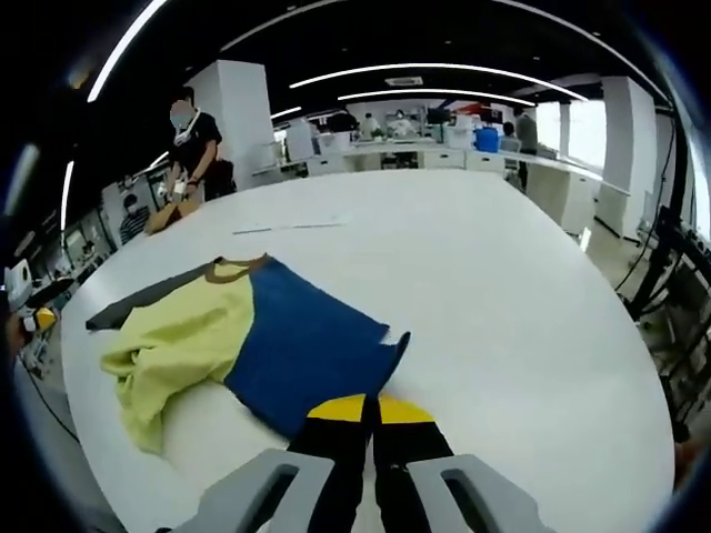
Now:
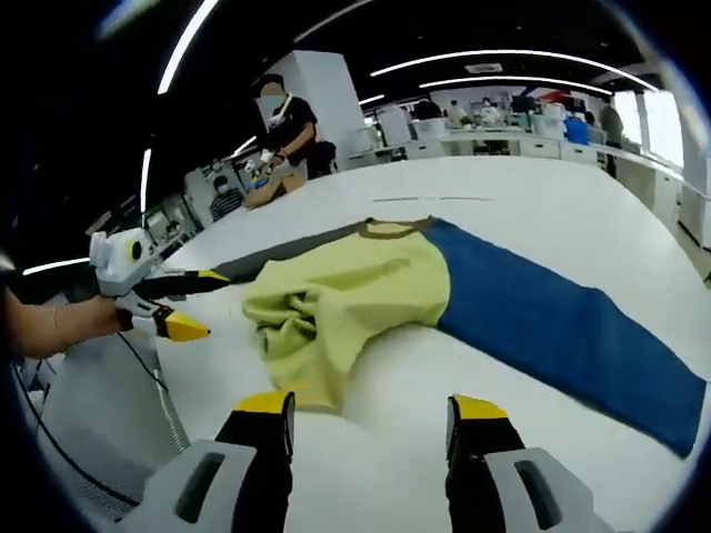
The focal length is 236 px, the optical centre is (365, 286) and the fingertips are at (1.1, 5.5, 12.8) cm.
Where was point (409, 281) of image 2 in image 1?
[215, 335]
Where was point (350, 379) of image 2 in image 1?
[161, 428]
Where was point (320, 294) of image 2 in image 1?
[140, 355]
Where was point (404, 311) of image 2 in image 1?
[198, 370]
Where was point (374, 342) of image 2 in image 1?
[180, 397]
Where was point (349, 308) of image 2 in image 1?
[151, 370]
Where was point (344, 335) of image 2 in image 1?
[148, 395]
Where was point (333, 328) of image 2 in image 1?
[138, 389]
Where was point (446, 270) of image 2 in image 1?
[250, 321]
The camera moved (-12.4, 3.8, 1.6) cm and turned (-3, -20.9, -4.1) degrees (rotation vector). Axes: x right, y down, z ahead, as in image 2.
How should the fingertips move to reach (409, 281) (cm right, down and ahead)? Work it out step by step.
Match in image 1: (215, 335)
Lens distortion: too large to triangulate
Depth by eye: about 25.2 cm
Right of the camera = (x - centre x) * depth / focal length = (409 - 365) * 25.2 / 236 = 4.7 cm
Down from the camera = (y - centre y) * depth / focal length = (281 - 286) * 25.2 / 236 = -0.5 cm
From the fingertips = (right, down, depth) - fingertips = (4.7, -0.5, 25.2) - (1.1, 5.5, 12.8) = (3.6, -6.0, 12.4) cm
Between the fingers? no
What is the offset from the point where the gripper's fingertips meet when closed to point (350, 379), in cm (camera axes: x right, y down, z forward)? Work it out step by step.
Match in image 1: (161, 428)
Lens distortion: too large to triangulate
Depth by eye: about 18.3 cm
Right of the camera: about -1.2 cm
Down from the camera: about 7.6 cm
From the fingertips = (right, down, depth) - fingertips = (-1.2, 7.6, 18.3) - (1.1, 5.5, 12.8) = (-2.3, 2.1, 5.5) cm
Between the fingers? no
